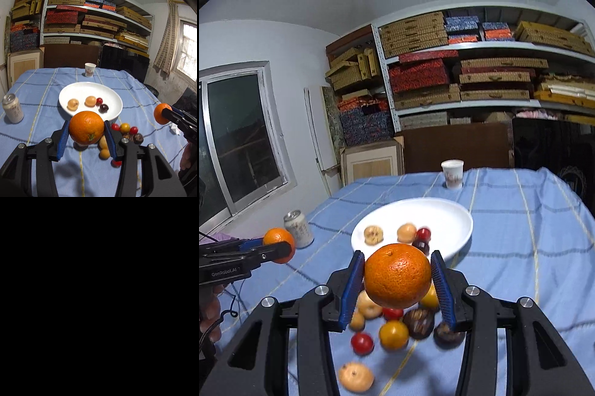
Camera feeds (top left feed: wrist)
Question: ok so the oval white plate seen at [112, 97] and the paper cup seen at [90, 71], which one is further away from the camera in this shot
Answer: the paper cup

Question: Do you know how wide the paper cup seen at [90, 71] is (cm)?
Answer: 6.1 centimeters

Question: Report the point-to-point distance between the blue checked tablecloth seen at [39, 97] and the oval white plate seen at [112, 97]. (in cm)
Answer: 33.1 centimeters

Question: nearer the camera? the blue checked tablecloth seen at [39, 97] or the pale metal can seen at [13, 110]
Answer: the pale metal can

